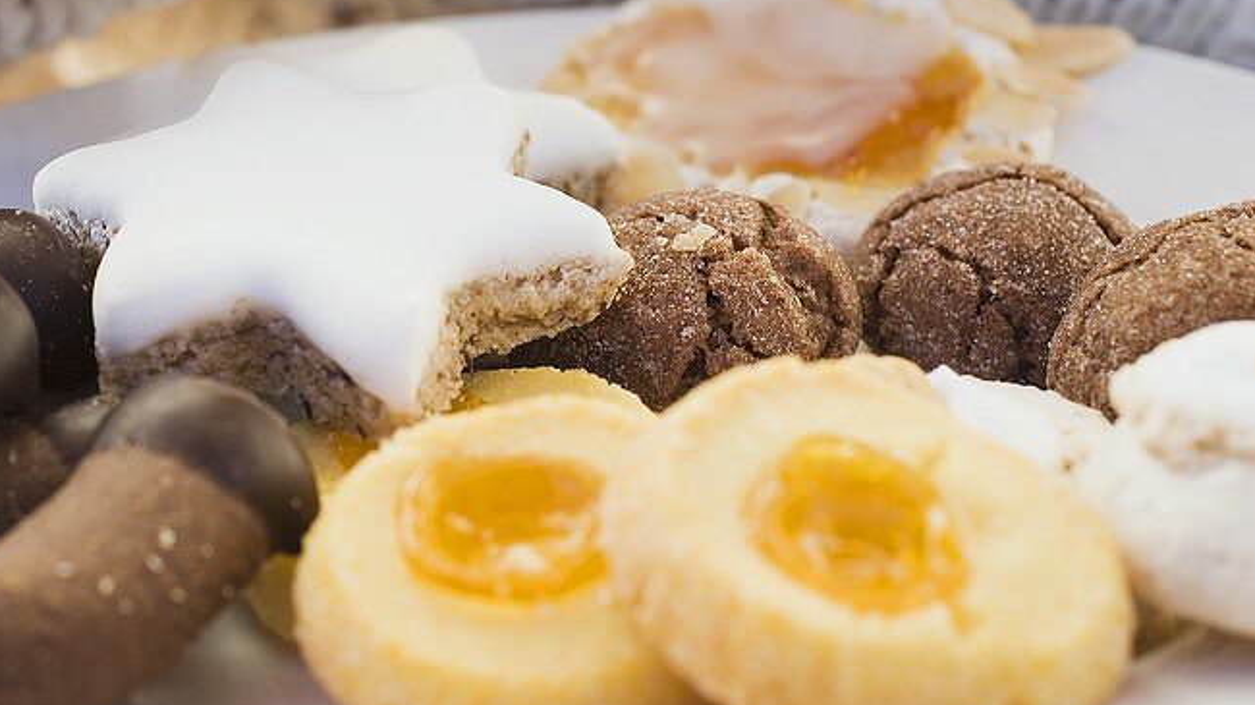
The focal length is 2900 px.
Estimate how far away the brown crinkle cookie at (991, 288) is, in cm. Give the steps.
Edges: (861, 237), (1125, 237)
Actual span ≈ 2.7 cm
Apparent span = 1125 − 861 = 264 px
Distance from the camera = focal length × actual span ÷ apparent span = 2900 × 2.7 ÷ 264 = 29.7 cm
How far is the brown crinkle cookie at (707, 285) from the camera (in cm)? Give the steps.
Edges: (508, 360), (843, 259)
Actual span ≈ 3.4 cm
Apparent span = √((843 − 508)² + (360 − 259)²) = 350 px
Distance from the camera = focal length × actual span ÷ apparent span = 2900 × 3.4 ÷ 350 = 28.2 cm
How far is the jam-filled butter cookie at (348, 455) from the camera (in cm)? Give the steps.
Edges: (251, 618), (605, 380)
Actual span ≈ 4.0 cm
Apparent span = √((605 − 251)² + (618 − 380)²) = 427 px
Distance from the camera = focal length × actual span ÷ apparent span = 2900 × 4.0 ÷ 427 = 27.2 cm
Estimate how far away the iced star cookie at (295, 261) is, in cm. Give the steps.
Edges: (37, 213), (598, 213)
Actual span ≈ 5.3 cm
Apparent span = 598 − 37 = 561 px
Distance from the camera = focal length × actual span ÷ apparent span = 2900 × 5.3 ÷ 561 = 27.4 cm
